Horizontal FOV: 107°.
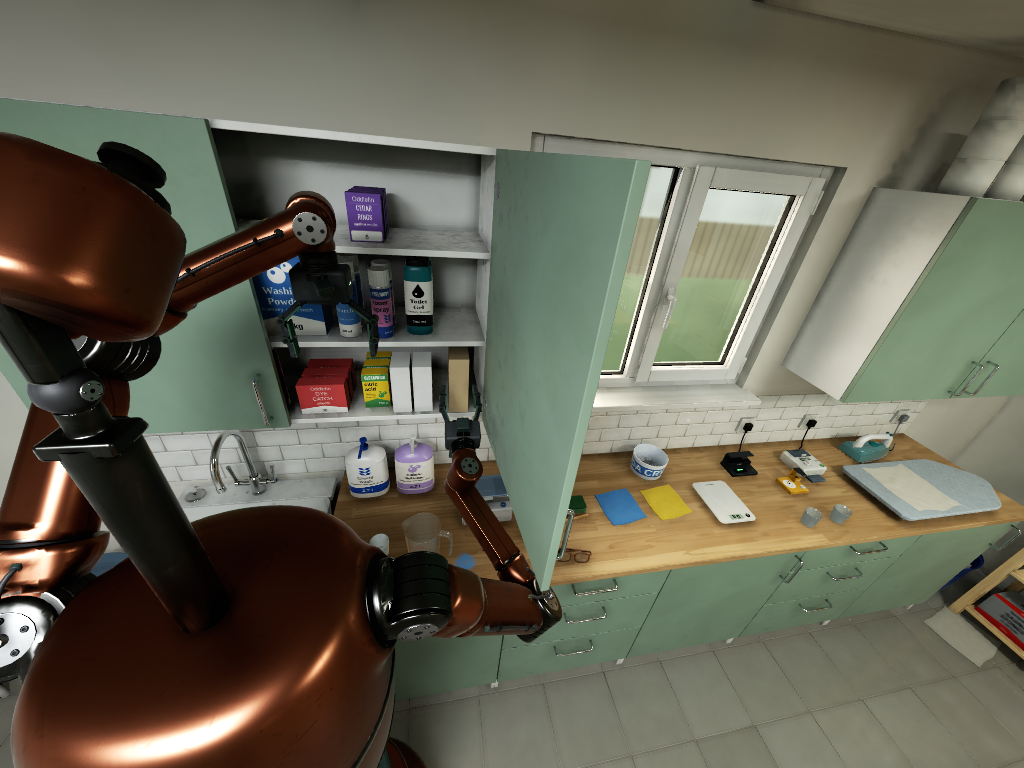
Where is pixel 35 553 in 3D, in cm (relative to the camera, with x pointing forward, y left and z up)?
(47.3, 59.8, -21.3)

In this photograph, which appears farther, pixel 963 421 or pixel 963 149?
pixel 963 421

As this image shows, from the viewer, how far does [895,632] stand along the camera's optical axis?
2108 millimetres

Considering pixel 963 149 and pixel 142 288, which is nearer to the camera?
pixel 142 288

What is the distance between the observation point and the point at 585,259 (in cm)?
47.2

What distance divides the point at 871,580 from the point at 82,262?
2.782 m

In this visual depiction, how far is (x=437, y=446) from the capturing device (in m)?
1.635

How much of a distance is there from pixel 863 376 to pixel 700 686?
1583mm

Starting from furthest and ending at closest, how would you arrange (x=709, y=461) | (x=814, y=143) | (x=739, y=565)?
1. (x=709, y=461)
2. (x=739, y=565)
3. (x=814, y=143)

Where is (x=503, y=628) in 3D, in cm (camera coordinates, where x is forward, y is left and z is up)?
(69.0, 1.6, -44.7)

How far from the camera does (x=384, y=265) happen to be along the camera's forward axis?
1.017 m

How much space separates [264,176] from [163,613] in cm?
104.0

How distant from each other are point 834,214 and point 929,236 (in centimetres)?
28.2

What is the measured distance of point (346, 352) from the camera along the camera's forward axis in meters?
1.326

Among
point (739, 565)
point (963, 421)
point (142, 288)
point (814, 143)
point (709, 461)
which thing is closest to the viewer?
point (142, 288)

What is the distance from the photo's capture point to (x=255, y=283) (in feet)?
3.092

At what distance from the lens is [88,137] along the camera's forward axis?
27.34 inches

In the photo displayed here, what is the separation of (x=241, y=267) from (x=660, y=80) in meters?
1.201

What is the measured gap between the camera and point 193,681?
0.408 meters

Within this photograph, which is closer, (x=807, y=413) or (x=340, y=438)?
(x=340, y=438)

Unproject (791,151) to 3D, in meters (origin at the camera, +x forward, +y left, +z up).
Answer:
(1.255, -0.930, 0.774)

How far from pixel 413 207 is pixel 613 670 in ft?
7.185

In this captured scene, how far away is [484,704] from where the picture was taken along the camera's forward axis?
66.01 inches
